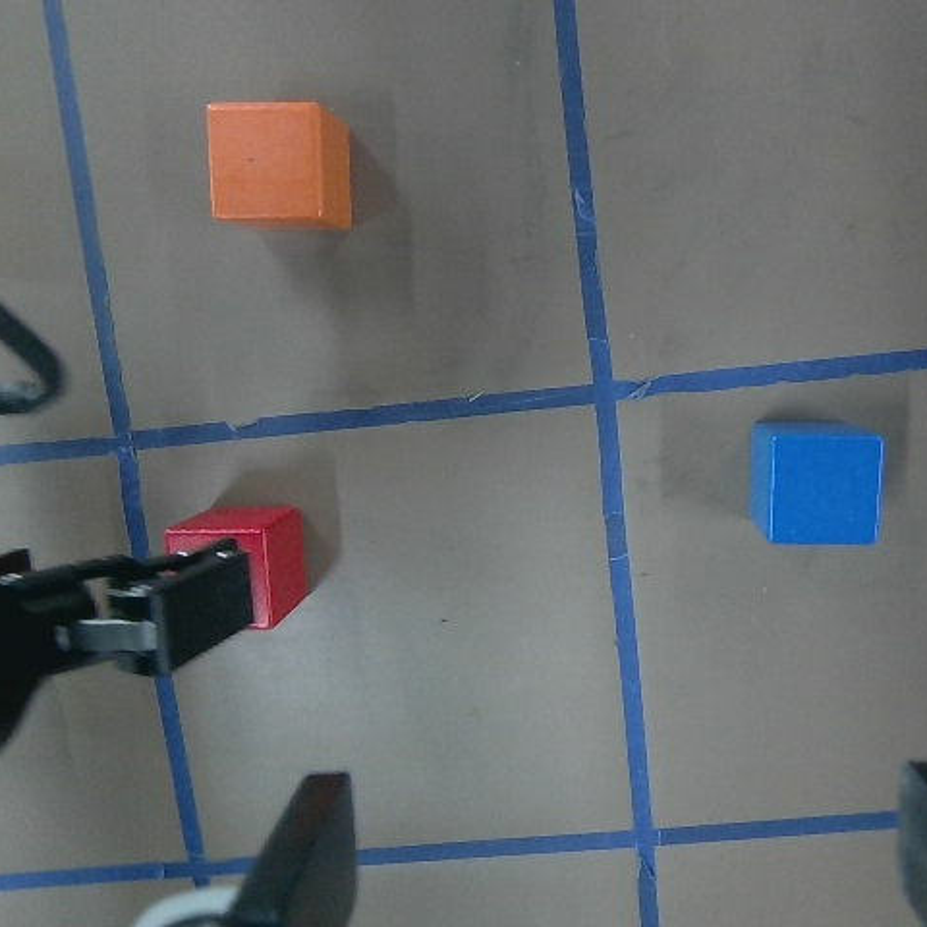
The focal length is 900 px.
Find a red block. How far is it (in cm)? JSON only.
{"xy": [265, 532], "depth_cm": 41.4}
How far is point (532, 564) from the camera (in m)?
0.459
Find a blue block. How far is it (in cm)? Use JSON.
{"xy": [814, 468], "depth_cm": 39.4}
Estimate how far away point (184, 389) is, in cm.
45.2
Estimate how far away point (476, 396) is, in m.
0.447
